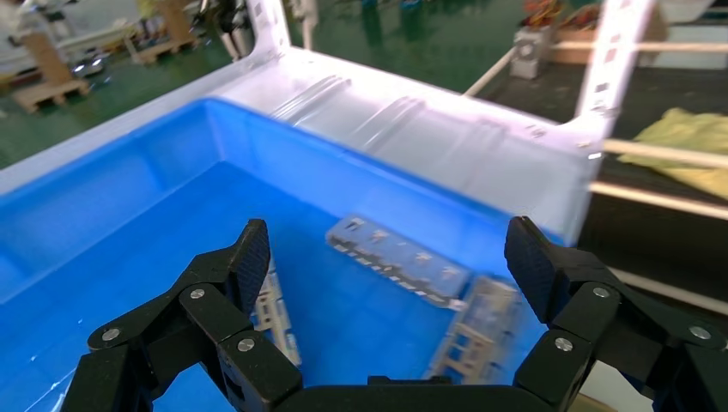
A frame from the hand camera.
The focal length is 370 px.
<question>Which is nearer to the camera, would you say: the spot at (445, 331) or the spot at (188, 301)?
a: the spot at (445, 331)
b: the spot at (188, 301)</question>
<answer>b: the spot at (188, 301)</answer>
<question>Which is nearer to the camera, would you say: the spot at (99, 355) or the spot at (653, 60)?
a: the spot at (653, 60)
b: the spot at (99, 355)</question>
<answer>b: the spot at (99, 355)</answer>
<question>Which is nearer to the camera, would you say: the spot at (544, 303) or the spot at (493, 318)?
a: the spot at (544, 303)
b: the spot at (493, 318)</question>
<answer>a: the spot at (544, 303)</answer>
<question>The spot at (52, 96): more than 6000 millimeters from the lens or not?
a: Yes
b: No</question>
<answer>b: No</answer>
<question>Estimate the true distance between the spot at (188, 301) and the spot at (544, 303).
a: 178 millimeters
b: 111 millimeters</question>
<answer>b: 111 millimeters</answer>
